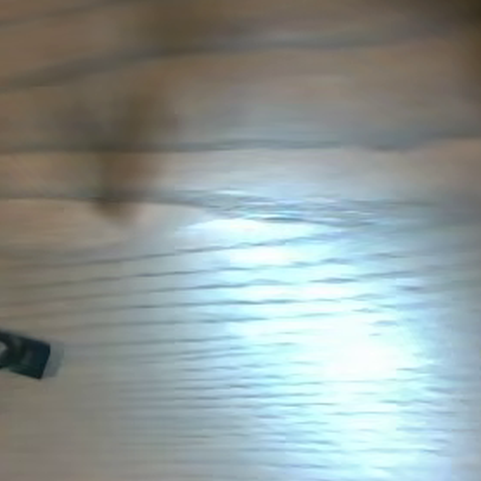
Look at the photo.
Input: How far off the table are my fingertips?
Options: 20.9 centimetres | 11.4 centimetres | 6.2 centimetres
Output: 6.2 centimetres
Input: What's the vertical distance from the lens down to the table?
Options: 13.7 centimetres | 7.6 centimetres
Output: 13.7 centimetres
